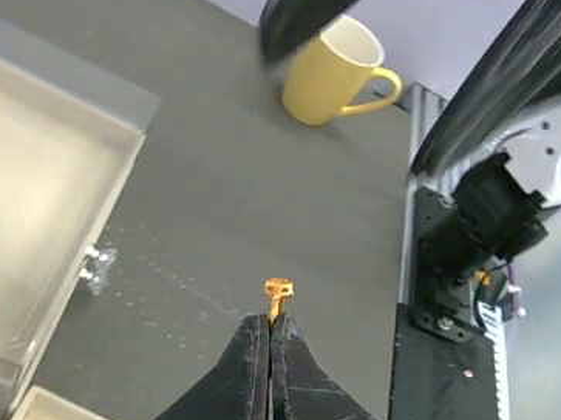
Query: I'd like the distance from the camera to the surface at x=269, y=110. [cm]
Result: 68.2 cm.
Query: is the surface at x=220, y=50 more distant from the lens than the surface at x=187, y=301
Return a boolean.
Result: True
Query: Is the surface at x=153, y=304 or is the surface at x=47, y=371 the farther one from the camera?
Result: The surface at x=153, y=304.
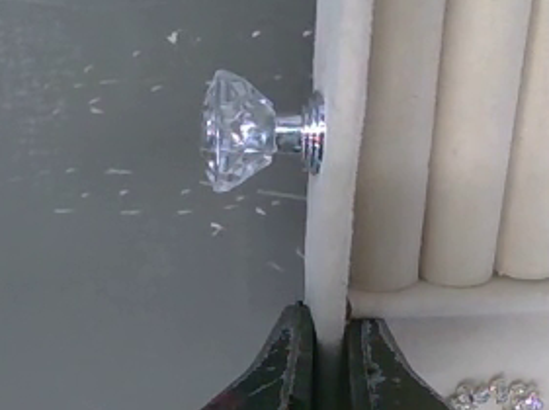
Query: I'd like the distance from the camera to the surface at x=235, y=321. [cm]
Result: 24.6 cm.
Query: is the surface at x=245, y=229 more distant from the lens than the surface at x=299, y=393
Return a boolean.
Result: True
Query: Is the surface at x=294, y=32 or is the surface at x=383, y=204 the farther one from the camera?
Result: The surface at x=294, y=32.
